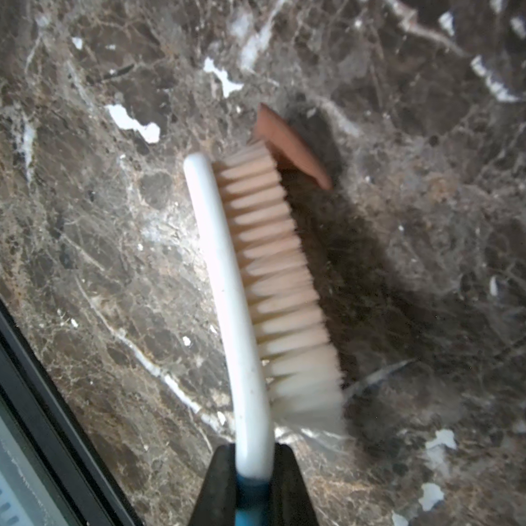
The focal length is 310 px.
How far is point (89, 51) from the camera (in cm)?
13.7
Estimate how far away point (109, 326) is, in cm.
16.5
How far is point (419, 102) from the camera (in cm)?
10.2
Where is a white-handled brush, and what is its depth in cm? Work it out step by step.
Location: (282, 358)
Endpoints: (224, 348), (328, 334)
Size in pixels = √((328 - 224)² + (348 - 334)²) = 105 px
True size ≈ 2.9 cm
Distance from the camera = focal length · true size / size in pixels = 310 · 2.9 / 105 = 8.6 cm
